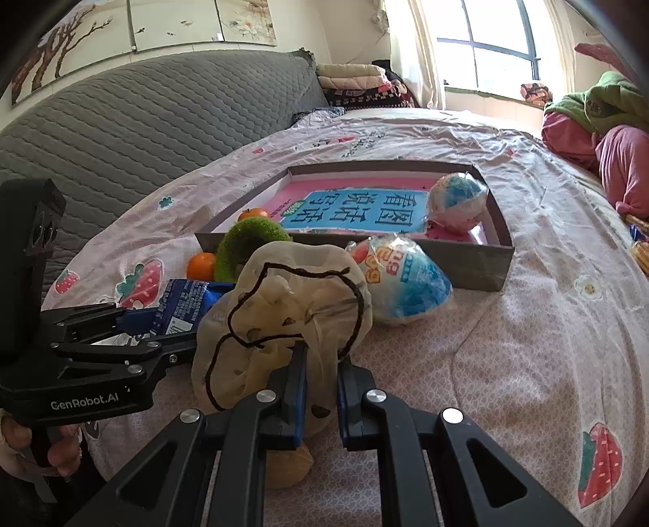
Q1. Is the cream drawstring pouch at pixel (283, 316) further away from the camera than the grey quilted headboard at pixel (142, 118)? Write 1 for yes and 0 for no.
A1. 0

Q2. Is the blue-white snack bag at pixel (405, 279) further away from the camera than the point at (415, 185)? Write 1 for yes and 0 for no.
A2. 0

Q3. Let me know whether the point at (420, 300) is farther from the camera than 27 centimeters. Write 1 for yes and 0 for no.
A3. 0

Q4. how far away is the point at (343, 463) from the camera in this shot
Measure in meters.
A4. Approximately 0.10 meters.

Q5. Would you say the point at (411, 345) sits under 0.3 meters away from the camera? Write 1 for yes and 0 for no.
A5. 1

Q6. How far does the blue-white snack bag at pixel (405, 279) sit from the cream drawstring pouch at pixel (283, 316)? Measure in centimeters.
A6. 6 centimeters

